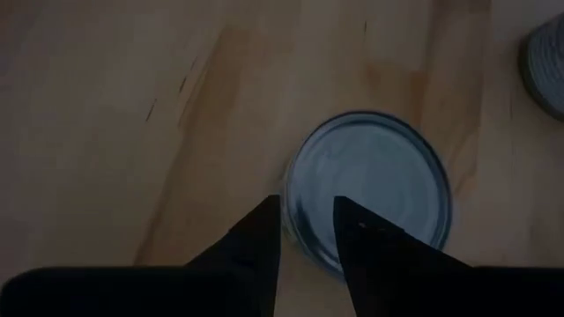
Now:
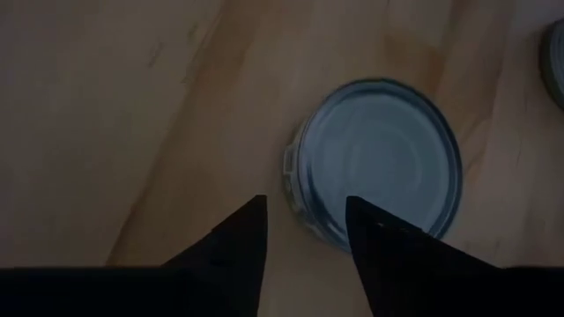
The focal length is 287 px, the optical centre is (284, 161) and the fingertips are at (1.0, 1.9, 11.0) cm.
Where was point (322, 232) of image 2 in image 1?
[314, 262]
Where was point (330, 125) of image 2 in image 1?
[317, 157]
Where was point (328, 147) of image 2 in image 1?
[317, 177]
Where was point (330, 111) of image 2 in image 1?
[317, 144]
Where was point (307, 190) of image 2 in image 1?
[298, 222]
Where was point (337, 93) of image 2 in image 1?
[322, 128]
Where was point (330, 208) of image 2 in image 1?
[320, 236]
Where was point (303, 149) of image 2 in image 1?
[292, 183]
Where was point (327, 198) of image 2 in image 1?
[317, 227]
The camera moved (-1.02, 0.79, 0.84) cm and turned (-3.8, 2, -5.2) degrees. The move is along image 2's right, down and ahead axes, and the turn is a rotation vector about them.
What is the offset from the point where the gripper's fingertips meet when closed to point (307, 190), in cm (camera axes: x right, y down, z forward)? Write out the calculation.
In image 1: (298, 222)
Lens distortion: small
Without the rotation = (298, 222) rotated by (3.8, -2, 5.2) degrees = (283, 203)
Disparity in x = 283 − 307 = -24 px
Pixels from centre = 283 − 284 = -1 px
Depth = (focal length × move right − pixels from centre × move ahead) ÷ disparity = (287 × (-1.02) − (-1) × 0.84) ÷ (-24) = (-292.74 − (-0.84)) ÷ (-24) = -291.9 ÷ (-24) = 12.2 cm
Right of the camera = (x − centre x) × depth ÷ focal length = (307 − 284) × 12.2 ÷ 287 = 1.0 cm
Down from the camera = (y − centre y) × depth ÷ focal length = (190 − 161) × 12.2 ÷ 287 = 1.2 cm
Offset = (right, down, depth) − fingertips = (1.0, 1.2, 12.2) − (1.0, 1.9, 11.0) = (0.0, -0.7, 1.2) cm
Is that point where the fingertips would close? maybe
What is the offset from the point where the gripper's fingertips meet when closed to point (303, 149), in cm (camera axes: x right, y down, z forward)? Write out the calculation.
In image 1: (292, 183)
Lens distortion: small
Without the rotation = (292, 183) rotated by (3.8, -2, 5.2) degrees = (281, 164)
Disparity in x = 281 − 303 = -22 px
Pixels from centre = 281 − 284 = -3 px
Depth = (focal length × move right − pixels from centre × move ahead) ÷ disparity = (287 × (-1.02) − (-3) × 0.84) ÷ (-22) = (-292.74 − (-2.52)) ÷ (-22) = -290.22 ÷ (-22) = 13.2 cm
Right of the camera = (x − centre x) × depth ÷ focal length = (303 − 284) × 13.2 ÷ 287 = 0.9 cm
Down from the camera = (y − centre y) × depth ÷ focal length = (149 − 161) × 13.2 ÷ 287 = -0.6 cm
Offset = (right, down, depth) − fingertips = (0.9, -0.6, 13.2) − (1.0, 1.9, 11.0) = (-0.1, -2.5, 2.2) cm
Is that point where the fingertips would close? no
